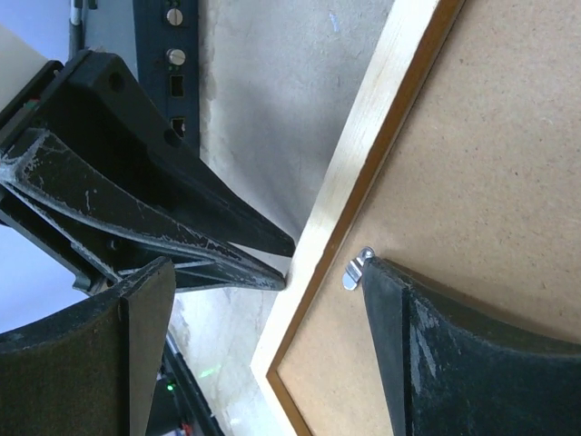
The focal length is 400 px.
Point (x=31, y=173) has a depth from the camera of 12.7cm.
The estimated distance from point (x=110, y=263) to point (x=340, y=312) is 10.7cm.
Ranking point (x=229, y=298) and point (x=517, y=311) by depth, the farther comes out as point (x=229, y=298).
